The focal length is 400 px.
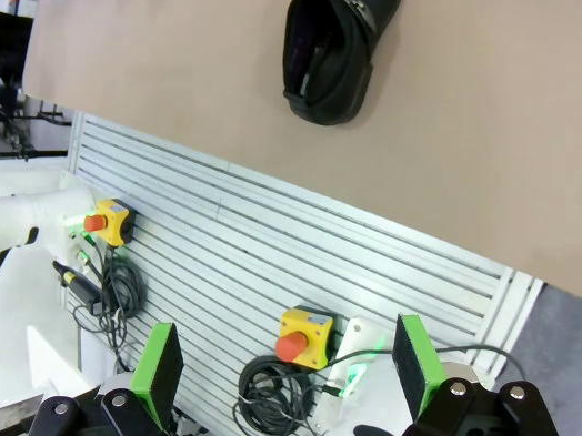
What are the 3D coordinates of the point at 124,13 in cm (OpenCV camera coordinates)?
(-28.4, -35.2, 59.4)

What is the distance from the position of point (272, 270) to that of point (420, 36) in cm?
43.7

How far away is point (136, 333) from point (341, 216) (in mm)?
588

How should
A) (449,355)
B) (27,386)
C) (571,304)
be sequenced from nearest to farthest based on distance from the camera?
(449,355), (571,304), (27,386)

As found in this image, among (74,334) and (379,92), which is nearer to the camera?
(379,92)

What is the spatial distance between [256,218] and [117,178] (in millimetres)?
382

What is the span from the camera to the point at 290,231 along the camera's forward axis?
0.650 metres

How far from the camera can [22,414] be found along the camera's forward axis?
0.687m

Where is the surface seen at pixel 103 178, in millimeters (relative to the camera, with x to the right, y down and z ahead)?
(-437, -93, 876)

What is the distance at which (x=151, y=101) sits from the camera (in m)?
0.581

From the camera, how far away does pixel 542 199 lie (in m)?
0.350

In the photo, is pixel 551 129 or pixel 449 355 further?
pixel 449 355

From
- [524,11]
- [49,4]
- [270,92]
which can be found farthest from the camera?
[49,4]

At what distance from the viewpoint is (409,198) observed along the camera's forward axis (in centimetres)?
41.9

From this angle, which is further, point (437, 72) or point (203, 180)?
point (203, 180)

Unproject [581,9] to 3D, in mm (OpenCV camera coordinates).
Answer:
(297, -210, 294)

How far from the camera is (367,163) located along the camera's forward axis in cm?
43.7

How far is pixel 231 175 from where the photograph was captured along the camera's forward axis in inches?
27.26

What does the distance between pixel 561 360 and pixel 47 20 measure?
5.895ft

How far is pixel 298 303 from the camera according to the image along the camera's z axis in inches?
25.96

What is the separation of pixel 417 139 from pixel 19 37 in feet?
6.936

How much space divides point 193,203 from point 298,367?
1.161 ft

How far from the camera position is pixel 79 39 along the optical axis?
26.22 inches
